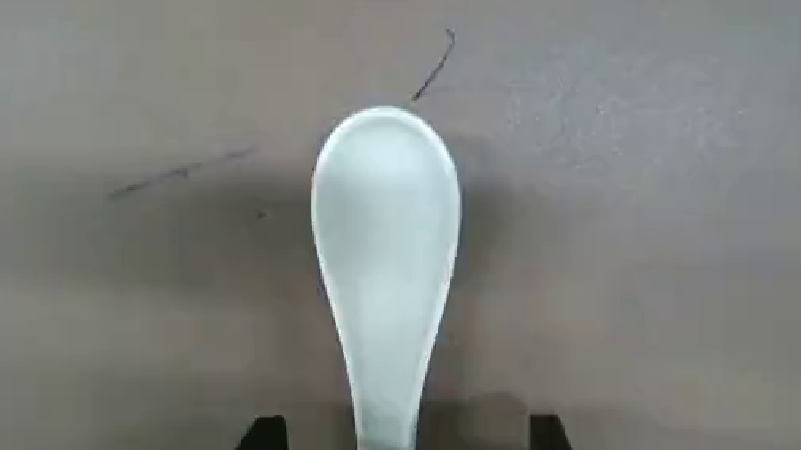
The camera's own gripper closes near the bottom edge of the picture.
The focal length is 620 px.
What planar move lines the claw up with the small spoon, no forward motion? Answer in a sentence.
Before approaching the small spoon, the arm must first move 0.6 cm left and 6.1 cm up.
